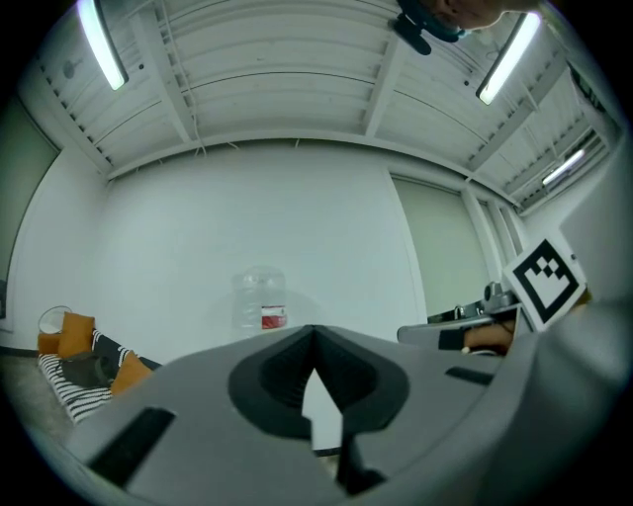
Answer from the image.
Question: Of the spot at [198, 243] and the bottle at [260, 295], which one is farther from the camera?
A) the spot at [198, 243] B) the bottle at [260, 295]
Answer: A

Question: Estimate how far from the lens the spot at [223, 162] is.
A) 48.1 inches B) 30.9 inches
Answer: A

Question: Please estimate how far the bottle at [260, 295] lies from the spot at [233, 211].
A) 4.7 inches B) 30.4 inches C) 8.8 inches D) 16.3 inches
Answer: B

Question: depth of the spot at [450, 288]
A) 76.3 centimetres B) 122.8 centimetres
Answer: B

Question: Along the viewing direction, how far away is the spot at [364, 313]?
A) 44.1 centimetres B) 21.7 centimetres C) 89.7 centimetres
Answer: C

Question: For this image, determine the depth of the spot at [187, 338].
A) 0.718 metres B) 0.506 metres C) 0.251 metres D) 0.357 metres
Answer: A

